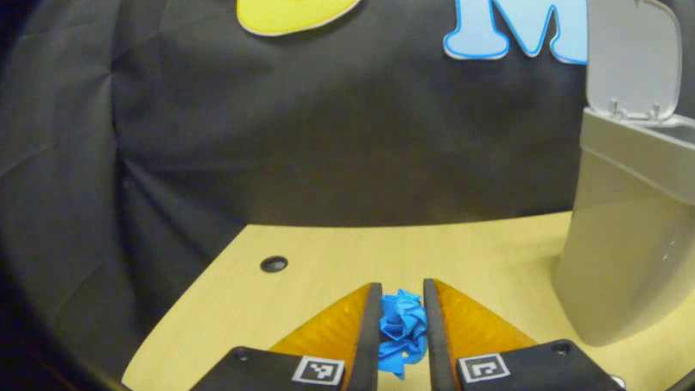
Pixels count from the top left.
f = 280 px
Prompt: Tell me how far into the scene the desk at 504,254 sits, measured from the camera. Use centimeters.
Response: 43.8

Prompt: What distance is there between point 283,197 and point 453,83, in centimeters?
Response: 44.0

